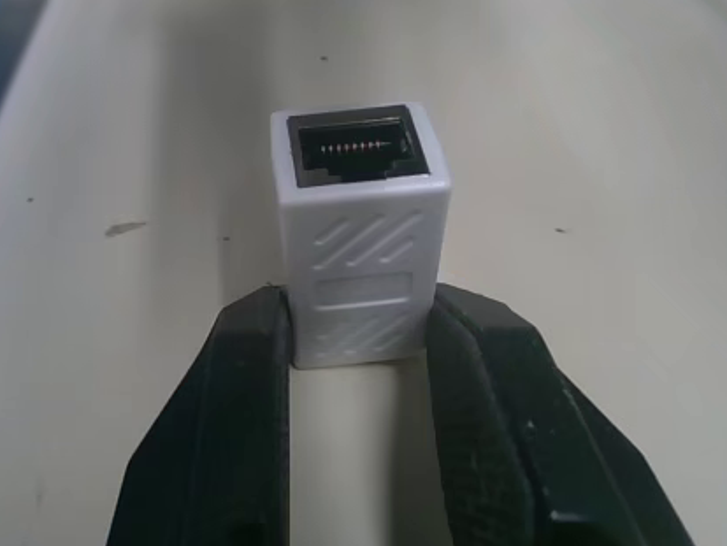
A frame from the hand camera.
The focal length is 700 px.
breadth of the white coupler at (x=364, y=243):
2.0cm
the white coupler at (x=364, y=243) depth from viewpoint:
8.6cm
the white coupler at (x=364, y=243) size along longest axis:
3.6cm
